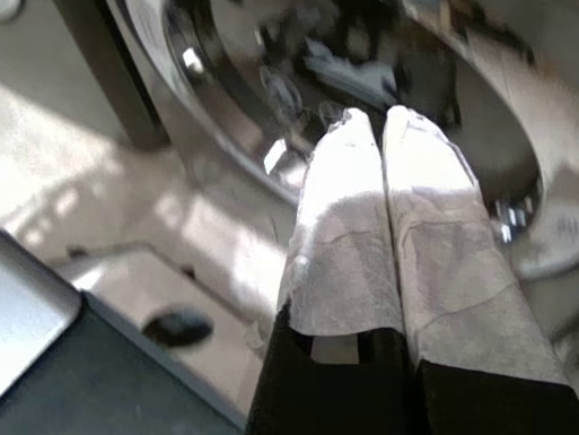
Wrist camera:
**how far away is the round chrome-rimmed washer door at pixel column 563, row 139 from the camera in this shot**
54.3 centimeters.

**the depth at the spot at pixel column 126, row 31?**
83.9 centimeters.

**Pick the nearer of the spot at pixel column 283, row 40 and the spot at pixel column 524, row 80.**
The spot at pixel column 524, row 80.

